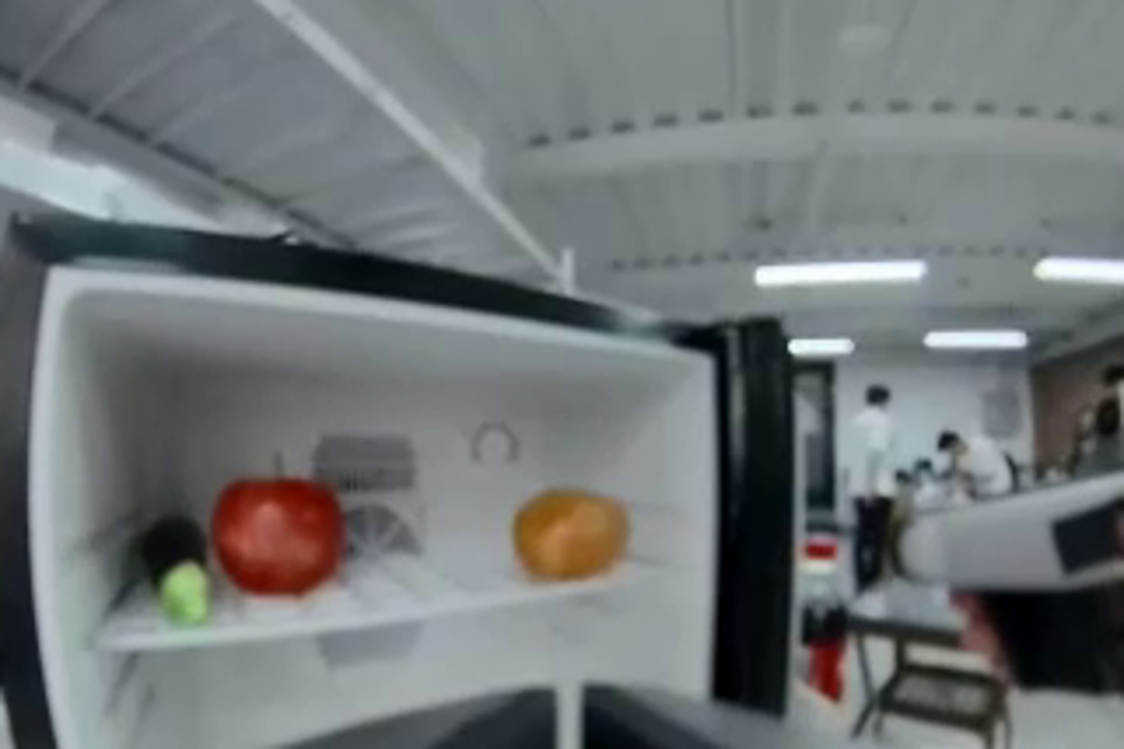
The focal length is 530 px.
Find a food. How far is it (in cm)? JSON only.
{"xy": [569, 537], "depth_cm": 33.5}
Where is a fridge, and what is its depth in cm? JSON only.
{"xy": [257, 337], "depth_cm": 26.3}
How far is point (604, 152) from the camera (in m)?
2.625
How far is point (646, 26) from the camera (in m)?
1.832
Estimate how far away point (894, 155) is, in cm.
255.1
